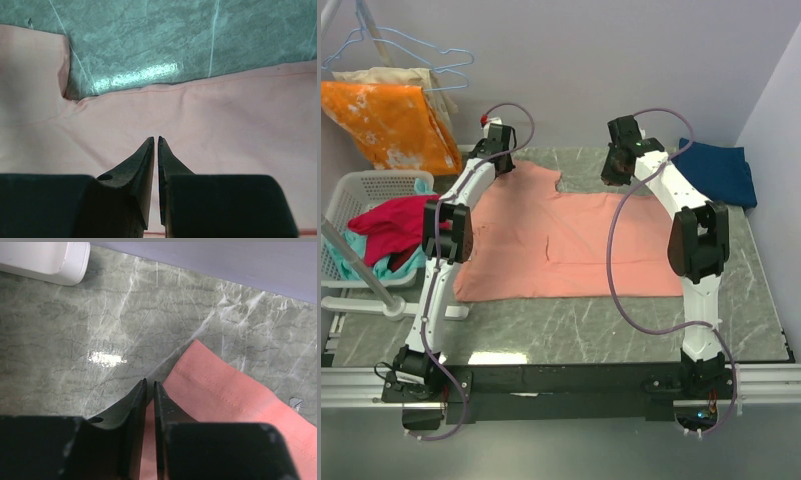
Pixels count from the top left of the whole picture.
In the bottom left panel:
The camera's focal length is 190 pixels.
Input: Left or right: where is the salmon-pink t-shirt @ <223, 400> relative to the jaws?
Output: right
